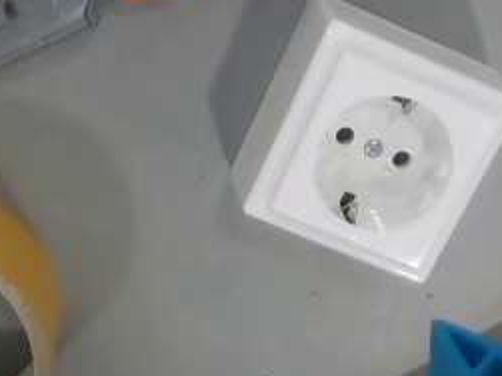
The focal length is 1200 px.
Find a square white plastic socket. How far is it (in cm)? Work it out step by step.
Location: (381, 127)
Endpoints: (266, 94), (474, 188)
Size in pixels = sqrt((474 - 266)^2 + (188 - 94)^2) = 228 px
True size: about 6.9 cm
Distance = focal length * true size / size in pixels = 1200 * 6.9 / 228 = 36.3 cm
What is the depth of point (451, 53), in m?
0.375
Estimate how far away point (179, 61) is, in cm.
38.4
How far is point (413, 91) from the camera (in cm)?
34.0
